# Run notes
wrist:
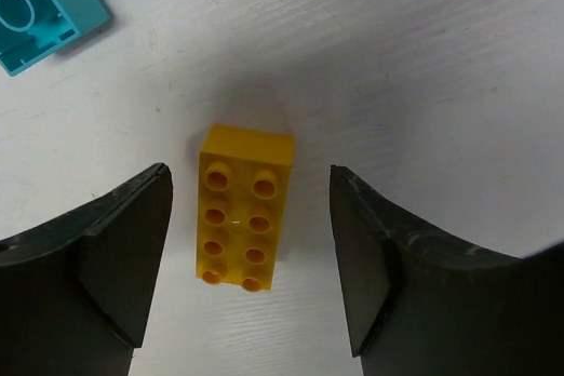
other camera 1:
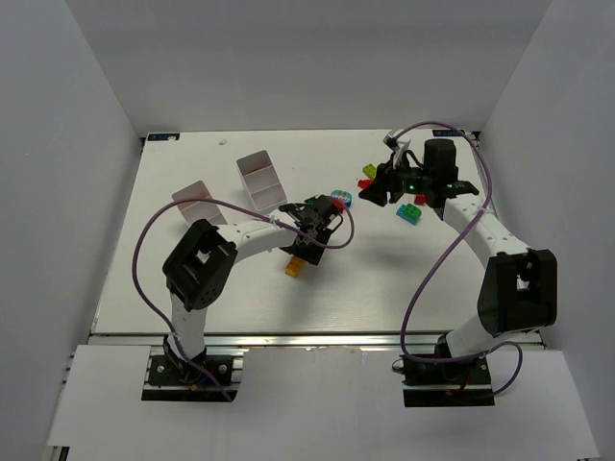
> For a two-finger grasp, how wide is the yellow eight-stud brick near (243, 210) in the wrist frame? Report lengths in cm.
3.3 cm.
